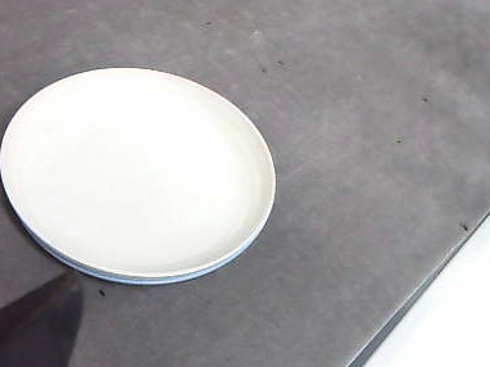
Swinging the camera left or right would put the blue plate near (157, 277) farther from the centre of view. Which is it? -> right
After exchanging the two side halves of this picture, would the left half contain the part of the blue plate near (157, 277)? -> no
